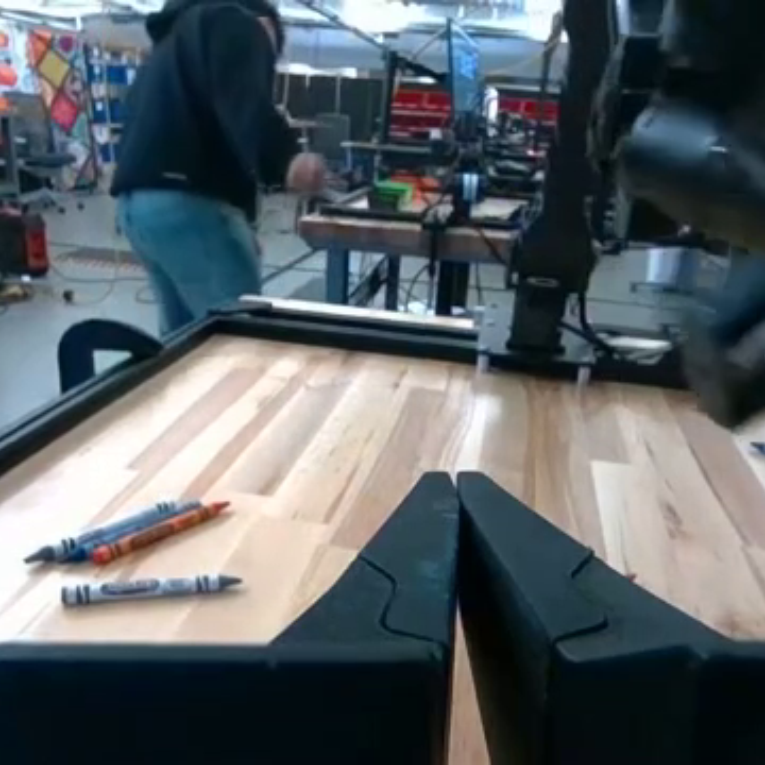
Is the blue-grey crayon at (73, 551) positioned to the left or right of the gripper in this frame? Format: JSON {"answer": "left"}
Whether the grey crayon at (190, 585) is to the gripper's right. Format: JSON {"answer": false}
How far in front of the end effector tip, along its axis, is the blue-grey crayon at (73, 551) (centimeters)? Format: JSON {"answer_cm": 23.8}
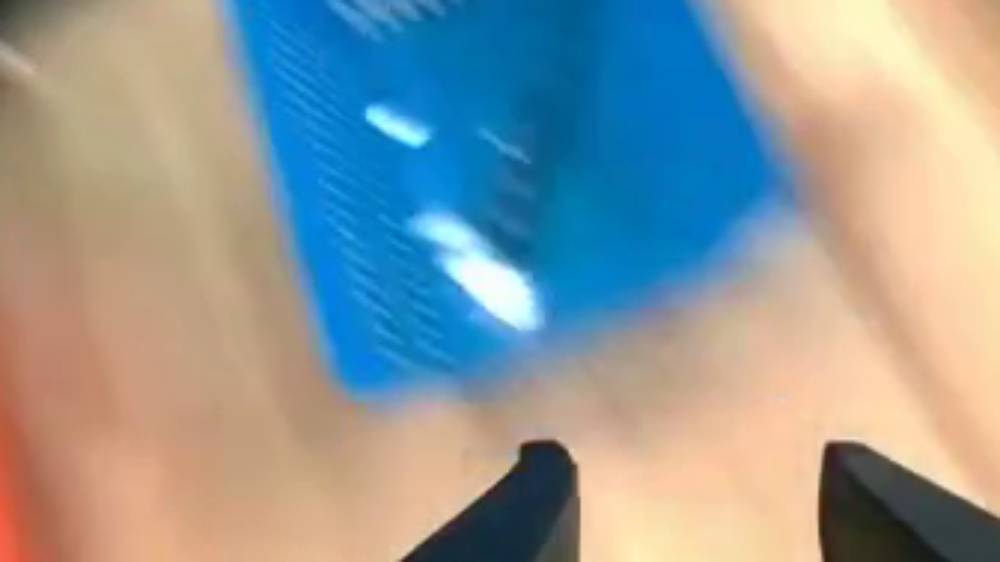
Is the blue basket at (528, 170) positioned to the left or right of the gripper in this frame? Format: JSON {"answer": "left"}
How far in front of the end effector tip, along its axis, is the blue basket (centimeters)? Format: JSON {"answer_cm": 19.0}
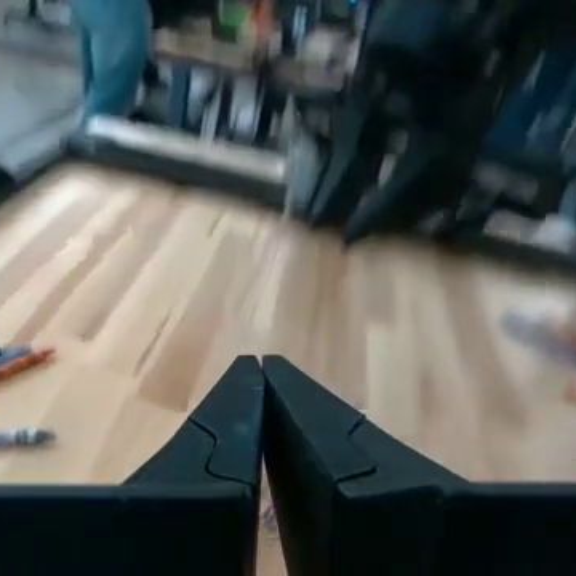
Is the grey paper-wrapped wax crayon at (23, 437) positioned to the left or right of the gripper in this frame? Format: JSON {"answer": "left"}
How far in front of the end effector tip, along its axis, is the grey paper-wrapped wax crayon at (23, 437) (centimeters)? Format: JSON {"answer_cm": 18.2}
